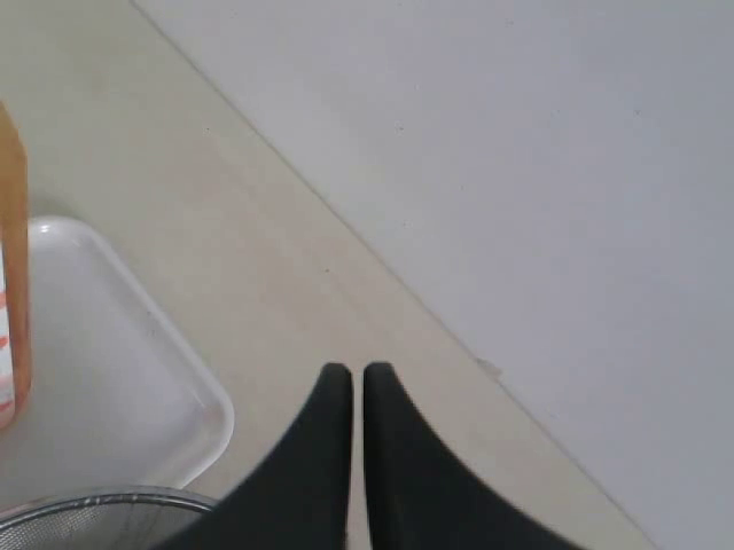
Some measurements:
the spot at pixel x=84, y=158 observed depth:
42 cm
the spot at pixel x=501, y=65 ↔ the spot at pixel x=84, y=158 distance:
31 cm
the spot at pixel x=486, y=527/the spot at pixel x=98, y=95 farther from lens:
the spot at pixel x=98, y=95
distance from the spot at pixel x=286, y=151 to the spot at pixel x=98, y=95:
16 cm
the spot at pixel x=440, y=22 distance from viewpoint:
37 cm
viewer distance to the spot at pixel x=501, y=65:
35 cm
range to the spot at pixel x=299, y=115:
48 cm
